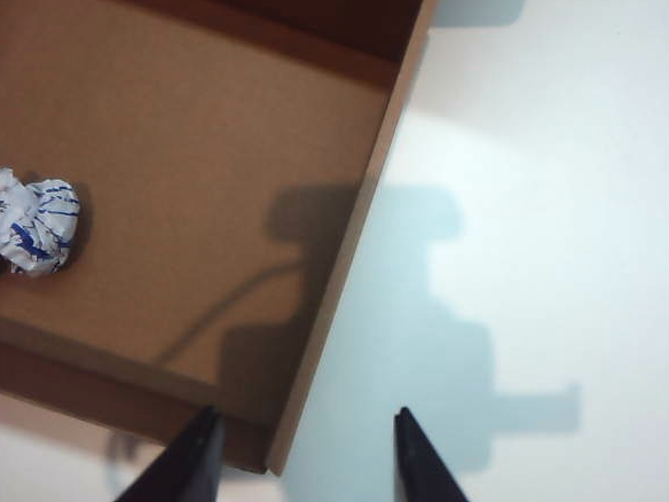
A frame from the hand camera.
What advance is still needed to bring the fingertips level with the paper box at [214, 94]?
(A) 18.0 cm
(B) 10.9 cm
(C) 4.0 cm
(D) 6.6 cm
(A) 18.0 cm
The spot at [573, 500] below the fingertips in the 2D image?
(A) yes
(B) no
(A) yes
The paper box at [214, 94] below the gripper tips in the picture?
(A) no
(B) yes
(A) no
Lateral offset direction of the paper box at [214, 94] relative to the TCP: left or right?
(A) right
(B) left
(B) left
